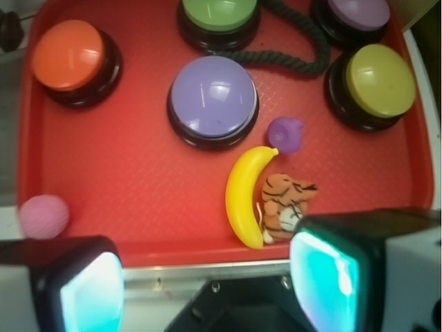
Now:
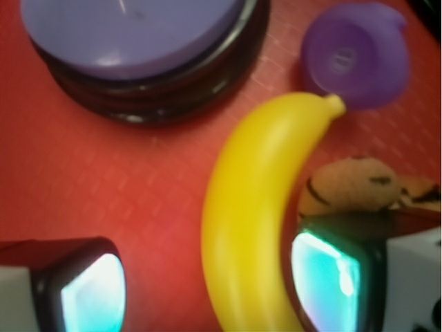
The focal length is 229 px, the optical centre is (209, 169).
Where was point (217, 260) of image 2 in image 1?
[231, 197]
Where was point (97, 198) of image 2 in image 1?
[182, 176]
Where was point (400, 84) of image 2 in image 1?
[296, 147]
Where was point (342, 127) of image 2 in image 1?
[282, 158]
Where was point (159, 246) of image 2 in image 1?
[206, 198]
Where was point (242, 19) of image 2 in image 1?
[247, 120]
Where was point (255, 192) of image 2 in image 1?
[246, 177]
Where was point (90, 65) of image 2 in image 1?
[199, 131]
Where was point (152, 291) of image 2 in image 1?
[201, 215]
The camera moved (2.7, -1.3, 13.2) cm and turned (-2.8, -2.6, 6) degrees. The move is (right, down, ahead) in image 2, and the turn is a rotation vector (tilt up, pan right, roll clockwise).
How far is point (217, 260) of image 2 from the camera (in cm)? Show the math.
In image 1: (231, 197)
Lens distortion: small
With the camera's turn undone = (231, 197) rotated by (2.8, 2.6, -6) degrees = (244, 183)
Parallax in y = 183 − 260 = -77 px
Pixels from centre = 183 − 169 = 14 px
Depth = (focal length × move down − pixels from centre × move ahead) / parallax = (229 × (-1.3) − 14 × 13.2) / (-77) = (-297.7 − 184.8) / (-77) = -482.5 / (-77) = 6.3 cm
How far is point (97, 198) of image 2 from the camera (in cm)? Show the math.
In image 1: (182, 176)
Lens distortion: small
With the camera's turn undone = (182, 176) rotated by (2.8, 2.6, -6) degrees = (193, 167)
Parallax in x = 193 − 97 = 96 px
Pixels from centre = 193 − 209 = -16 px
Depth = (focal length × move right − pixels from centre × move ahead) / parallax = (229 × 2.7 − (-16) × 13.2) / 96 = (618.3 − (-211.2)) / 96 = 829.5 / 96 = 8.6 cm
